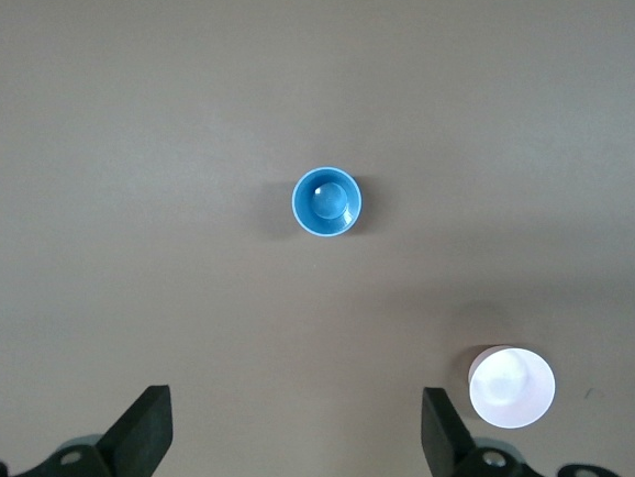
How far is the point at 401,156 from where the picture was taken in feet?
1.985

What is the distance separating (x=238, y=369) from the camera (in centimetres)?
64.9

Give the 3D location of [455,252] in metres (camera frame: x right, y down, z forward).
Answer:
(0.200, 0.020, 0.614)

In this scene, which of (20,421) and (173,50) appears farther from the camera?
(20,421)

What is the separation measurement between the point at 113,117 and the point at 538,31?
606mm

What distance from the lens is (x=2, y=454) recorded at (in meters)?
0.683

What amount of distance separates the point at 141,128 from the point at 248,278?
0.267m

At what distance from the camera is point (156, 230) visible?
2.079 feet

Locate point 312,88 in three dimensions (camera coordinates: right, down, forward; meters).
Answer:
(-0.007, -0.210, 0.602)

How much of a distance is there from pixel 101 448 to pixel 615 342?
714 millimetres

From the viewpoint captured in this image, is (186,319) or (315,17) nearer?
(315,17)

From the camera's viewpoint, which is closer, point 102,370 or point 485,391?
point 485,391

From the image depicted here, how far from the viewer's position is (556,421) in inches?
24.85

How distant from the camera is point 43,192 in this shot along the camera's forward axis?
0.637m

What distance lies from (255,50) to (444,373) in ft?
1.784

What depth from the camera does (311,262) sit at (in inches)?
24.68

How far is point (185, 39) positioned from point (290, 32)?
14.9 cm

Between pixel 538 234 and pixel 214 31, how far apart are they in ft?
1.775

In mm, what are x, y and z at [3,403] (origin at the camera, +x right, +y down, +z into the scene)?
(-502, 265, 674)

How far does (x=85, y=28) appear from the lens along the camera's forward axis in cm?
61.0

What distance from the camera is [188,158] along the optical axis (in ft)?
2.037
